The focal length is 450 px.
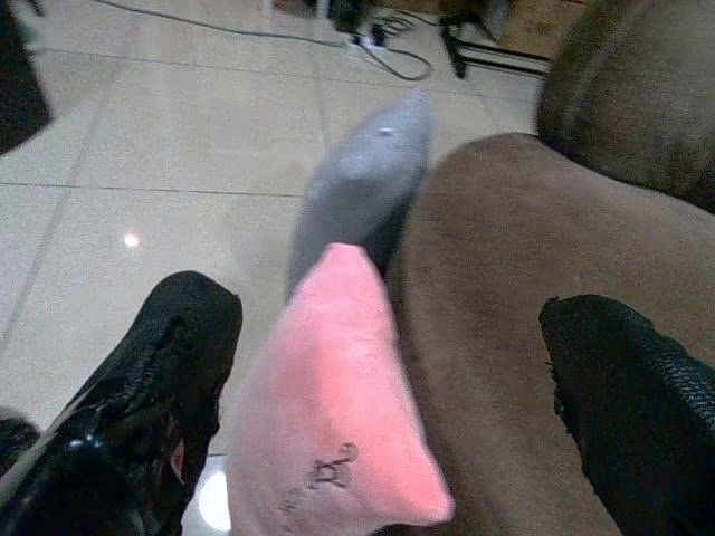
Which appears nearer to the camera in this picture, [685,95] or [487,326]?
[487,326]

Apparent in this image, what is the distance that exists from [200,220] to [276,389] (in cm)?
59.0

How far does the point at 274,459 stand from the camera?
1.331ft

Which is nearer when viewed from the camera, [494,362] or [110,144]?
[494,362]

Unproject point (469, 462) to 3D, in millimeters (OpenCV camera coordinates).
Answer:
(77, 137, 311)

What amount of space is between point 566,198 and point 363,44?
1.194 meters

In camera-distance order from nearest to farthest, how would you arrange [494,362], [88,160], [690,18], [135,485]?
[135,485], [494,362], [690,18], [88,160]

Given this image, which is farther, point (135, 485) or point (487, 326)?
point (487, 326)

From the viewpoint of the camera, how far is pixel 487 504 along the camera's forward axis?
29.3 centimetres

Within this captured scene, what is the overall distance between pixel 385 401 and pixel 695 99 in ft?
1.623

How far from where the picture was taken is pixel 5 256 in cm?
80.7

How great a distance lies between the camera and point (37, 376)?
0.680m

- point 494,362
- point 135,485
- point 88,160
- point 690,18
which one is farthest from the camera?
point 88,160

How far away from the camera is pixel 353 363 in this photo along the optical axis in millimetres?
369

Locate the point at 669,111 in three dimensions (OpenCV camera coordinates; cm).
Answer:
(36.3, -18.0, 52.0)

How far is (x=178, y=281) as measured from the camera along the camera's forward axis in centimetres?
9.4

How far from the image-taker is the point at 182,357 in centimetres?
7.0

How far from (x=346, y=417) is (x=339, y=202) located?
0.833ft

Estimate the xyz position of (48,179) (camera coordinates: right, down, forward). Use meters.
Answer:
(-0.641, -0.179, 0.925)

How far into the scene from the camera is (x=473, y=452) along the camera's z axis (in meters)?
0.313

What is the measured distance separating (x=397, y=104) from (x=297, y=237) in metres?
0.219

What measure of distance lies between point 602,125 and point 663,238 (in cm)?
16.0

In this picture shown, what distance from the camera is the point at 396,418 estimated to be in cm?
34.2
